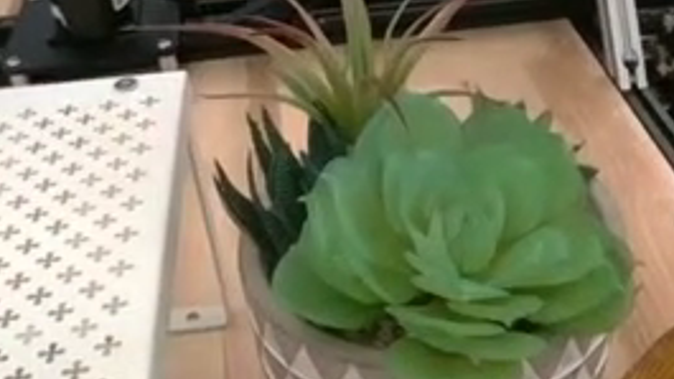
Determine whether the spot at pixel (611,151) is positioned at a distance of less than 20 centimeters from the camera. No
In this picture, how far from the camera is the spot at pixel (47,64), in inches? About 25.6 inches.
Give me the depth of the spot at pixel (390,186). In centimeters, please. About 26.2 centimeters.
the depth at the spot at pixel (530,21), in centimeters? Roughly 69.7 centimeters.
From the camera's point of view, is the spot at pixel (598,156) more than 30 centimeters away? Yes
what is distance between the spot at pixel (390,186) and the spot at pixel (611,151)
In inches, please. I get 13.1 inches.
